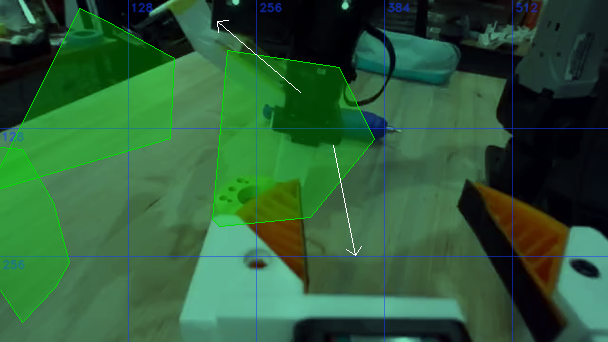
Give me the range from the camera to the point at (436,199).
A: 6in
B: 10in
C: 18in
C: 18in
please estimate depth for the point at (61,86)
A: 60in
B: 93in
B: 93in
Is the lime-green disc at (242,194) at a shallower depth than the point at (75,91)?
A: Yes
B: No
A: Yes
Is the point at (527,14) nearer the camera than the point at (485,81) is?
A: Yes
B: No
B: No
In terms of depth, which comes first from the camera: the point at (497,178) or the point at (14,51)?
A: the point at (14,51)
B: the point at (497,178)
B: the point at (497,178)
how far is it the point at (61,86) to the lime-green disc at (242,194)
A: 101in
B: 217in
A: 101in
